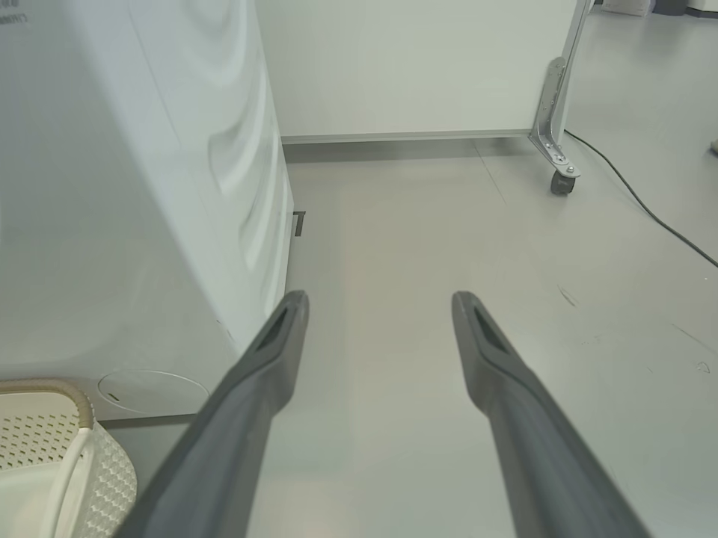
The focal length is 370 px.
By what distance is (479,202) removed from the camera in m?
0.78

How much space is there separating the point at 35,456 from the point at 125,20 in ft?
1.48

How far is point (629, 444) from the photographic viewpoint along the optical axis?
0.39 meters

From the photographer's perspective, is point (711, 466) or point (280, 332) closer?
point (280, 332)

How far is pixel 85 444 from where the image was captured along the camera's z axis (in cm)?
28.2

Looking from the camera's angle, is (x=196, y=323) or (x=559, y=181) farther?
(x=559, y=181)

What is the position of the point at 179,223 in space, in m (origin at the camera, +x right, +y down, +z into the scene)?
(-0.119, -0.031, 0.246)

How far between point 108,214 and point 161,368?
7.13 inches

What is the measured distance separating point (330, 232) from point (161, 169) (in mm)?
506

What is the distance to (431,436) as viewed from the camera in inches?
16.31

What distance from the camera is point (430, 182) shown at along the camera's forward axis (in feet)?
2.80

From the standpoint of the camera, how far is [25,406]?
34.1cm

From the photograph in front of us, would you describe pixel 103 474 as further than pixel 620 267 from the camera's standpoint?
No

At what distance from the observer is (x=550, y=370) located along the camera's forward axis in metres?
0.47

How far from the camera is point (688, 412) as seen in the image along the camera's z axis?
0.41 meters

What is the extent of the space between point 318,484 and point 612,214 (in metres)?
0.74

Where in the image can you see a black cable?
(710, 260)

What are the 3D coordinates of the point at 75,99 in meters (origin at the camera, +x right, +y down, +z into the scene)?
(-0.144, -0.086, 0.189)
